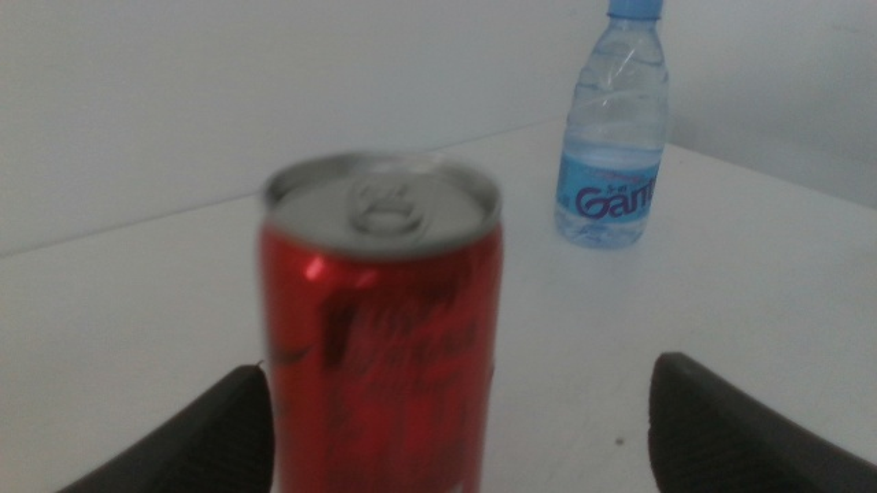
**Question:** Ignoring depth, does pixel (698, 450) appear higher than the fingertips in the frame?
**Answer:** no

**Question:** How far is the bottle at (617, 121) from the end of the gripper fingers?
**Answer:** 303 mm

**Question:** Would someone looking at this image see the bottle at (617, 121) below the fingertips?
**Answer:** no

